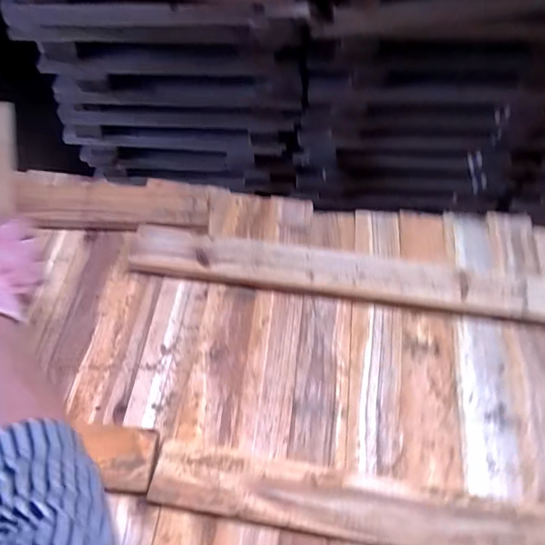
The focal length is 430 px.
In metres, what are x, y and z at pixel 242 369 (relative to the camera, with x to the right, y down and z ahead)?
(-0.036, 0.118, 0.498)

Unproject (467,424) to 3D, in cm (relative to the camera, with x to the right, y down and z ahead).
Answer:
(21.8, 17.3, 47.5)

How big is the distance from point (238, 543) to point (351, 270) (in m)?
0.337

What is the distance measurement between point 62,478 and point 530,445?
0.473 m

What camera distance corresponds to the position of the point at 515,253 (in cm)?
59.6

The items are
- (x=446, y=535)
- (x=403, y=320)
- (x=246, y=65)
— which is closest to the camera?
(x=446, y=535)

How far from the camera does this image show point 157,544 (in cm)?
38.7

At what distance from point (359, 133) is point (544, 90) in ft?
1.070

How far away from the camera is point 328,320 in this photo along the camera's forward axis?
53.8 cm

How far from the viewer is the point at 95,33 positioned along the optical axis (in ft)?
2.620

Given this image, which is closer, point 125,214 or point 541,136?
point 125,214

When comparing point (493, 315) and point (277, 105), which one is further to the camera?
point (277, 105)

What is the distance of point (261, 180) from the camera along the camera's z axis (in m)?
1.071

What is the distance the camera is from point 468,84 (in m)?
0.861

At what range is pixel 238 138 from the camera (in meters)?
1.000

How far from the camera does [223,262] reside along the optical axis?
560mm

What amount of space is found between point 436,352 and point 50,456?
0.434 meters

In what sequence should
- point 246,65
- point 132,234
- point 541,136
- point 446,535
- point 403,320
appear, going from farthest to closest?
point 541,136 → point 246,65 → point 132,234 → point 403,320 → point 446,535

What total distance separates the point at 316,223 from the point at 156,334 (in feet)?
0.868

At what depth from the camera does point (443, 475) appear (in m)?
0.441

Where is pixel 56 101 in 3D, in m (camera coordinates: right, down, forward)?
(-0.457, -0.350, 0.946)

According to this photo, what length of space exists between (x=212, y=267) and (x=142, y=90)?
20.85 inches

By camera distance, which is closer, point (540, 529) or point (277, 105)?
point (540, 529)
